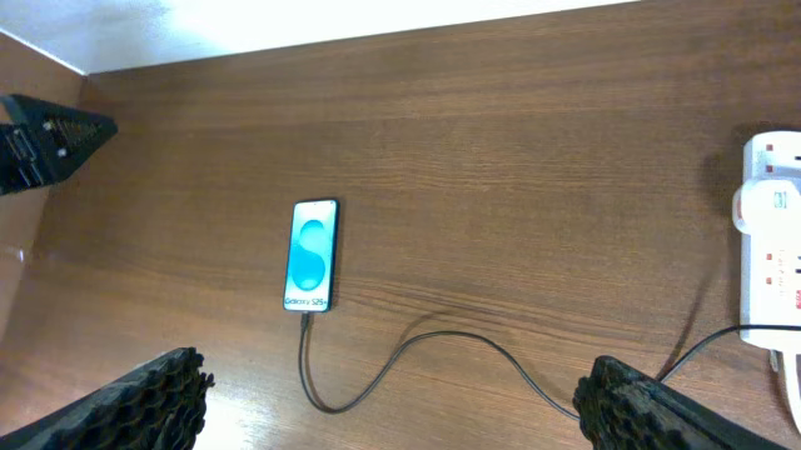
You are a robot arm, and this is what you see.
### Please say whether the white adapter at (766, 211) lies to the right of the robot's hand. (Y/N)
Y

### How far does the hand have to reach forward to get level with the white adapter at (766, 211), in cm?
~25.9 centimetres

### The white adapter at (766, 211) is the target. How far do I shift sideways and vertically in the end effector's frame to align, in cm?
32.6 centimetres to the right, 6.7 centimetres down

